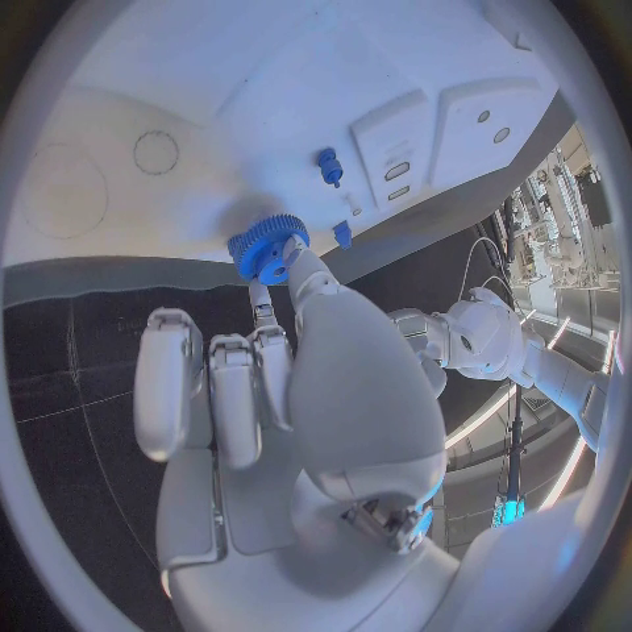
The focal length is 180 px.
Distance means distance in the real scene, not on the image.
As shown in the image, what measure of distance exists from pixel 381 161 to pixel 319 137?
53mm

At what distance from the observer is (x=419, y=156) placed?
0.355 ft

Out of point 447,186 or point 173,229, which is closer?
point 173,229

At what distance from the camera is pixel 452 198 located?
0.671 feet

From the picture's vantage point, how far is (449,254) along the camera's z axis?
20.69 inches

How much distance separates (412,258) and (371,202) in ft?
1.697

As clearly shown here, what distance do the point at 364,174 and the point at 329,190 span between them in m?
0.032

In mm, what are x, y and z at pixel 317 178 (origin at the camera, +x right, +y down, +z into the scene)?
(6, -84, 121)

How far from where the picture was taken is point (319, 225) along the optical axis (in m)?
0.193

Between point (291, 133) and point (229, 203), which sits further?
point (229, 203)

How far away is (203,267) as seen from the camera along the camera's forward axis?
7.00 inches

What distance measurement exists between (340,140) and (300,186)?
4.3cm

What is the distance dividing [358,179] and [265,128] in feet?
0.305

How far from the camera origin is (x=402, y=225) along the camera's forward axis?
271 mm

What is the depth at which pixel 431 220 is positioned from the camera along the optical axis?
0.926 ft

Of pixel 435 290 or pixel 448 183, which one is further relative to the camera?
pixel 435 290

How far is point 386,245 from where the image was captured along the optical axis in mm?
359

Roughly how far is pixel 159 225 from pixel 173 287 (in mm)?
116

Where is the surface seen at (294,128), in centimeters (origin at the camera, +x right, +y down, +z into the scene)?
(-0.9, -8.2, 7.6)

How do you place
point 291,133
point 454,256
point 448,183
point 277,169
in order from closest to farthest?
point 291,133
point 277,169
point 448,183
point 454,256

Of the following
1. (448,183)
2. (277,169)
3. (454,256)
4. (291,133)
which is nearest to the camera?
(291,133)

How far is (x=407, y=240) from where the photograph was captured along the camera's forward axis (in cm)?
36.8

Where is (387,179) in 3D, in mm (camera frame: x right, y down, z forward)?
(68, -96, 130)
